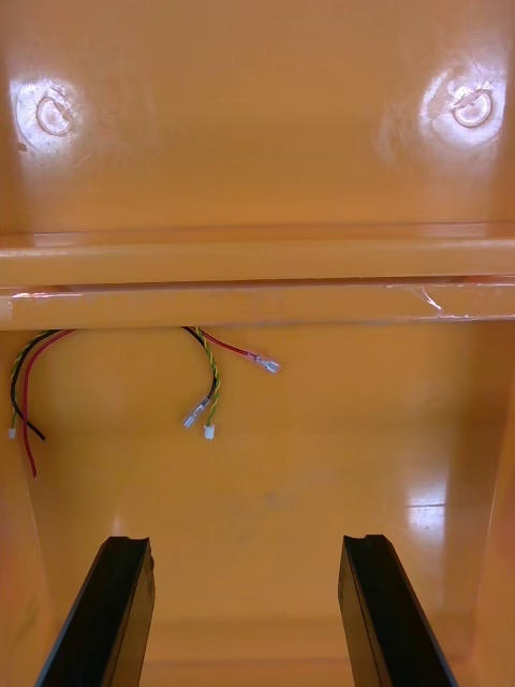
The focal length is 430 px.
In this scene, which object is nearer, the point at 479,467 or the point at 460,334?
the point at 460,334

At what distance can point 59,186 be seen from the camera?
0.217m

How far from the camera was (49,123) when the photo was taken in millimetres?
209

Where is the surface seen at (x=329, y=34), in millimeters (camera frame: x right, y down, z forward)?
(39, -147, 200)

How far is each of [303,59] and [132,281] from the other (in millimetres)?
139

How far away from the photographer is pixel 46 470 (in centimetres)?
26.4

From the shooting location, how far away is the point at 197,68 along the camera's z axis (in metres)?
0.203

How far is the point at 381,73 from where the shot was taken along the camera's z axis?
205 millimetres

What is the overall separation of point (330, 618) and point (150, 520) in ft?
0.489

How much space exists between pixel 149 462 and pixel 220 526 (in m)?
0.065

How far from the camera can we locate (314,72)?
0.670 ft

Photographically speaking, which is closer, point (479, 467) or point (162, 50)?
point (162, 50)

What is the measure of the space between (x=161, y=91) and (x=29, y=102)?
65 millimetres

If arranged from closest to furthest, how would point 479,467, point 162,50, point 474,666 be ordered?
point 162,50 → point 479,467 → point 474,666

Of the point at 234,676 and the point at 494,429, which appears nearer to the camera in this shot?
the point at 494,429

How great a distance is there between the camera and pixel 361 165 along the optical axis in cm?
21.6

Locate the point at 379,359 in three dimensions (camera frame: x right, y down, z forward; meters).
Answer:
(0.076, 0.009, 0.246)

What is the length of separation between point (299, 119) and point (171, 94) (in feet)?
0.212

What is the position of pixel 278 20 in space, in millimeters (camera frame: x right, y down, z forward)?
(14, -152, 198)

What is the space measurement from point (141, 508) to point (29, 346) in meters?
0.123

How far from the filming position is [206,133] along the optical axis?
0.693ft

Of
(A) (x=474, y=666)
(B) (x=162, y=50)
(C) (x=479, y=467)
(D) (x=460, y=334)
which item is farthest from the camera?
(A) (x=474, y=666)

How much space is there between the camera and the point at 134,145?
212mm
